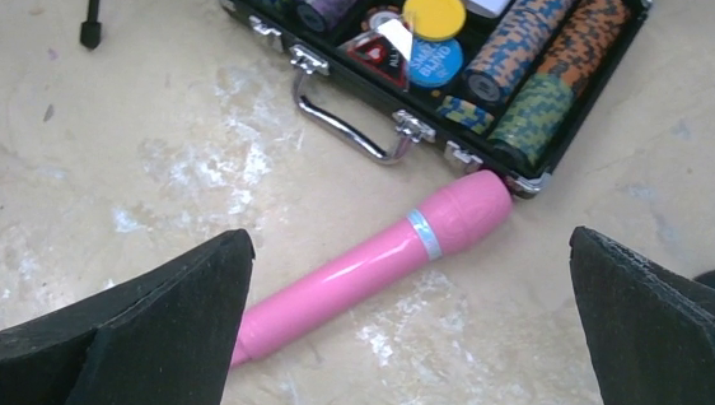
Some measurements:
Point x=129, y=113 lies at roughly 0.444 m from the camera.
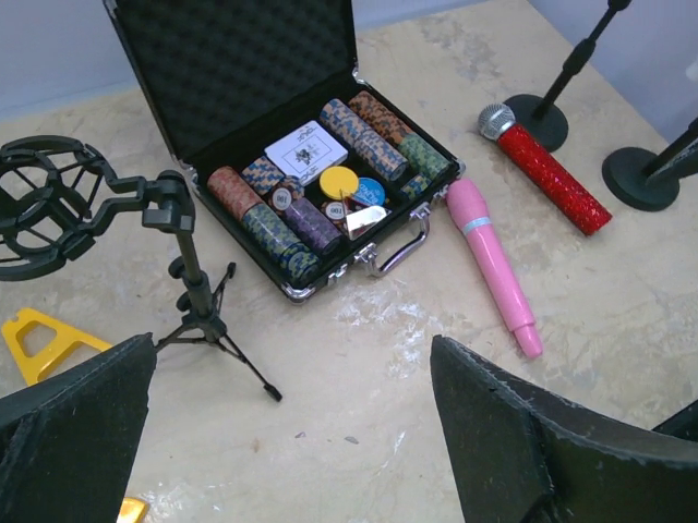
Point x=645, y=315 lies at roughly 0.614 m from the camera.
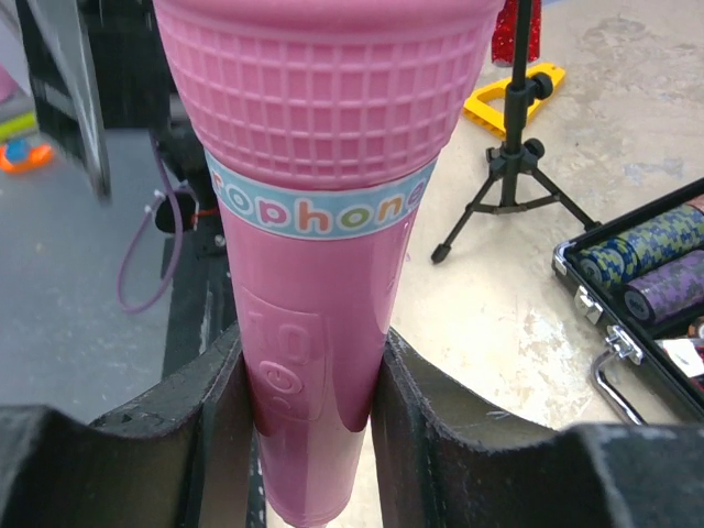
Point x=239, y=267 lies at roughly 0.084 m from the camera.
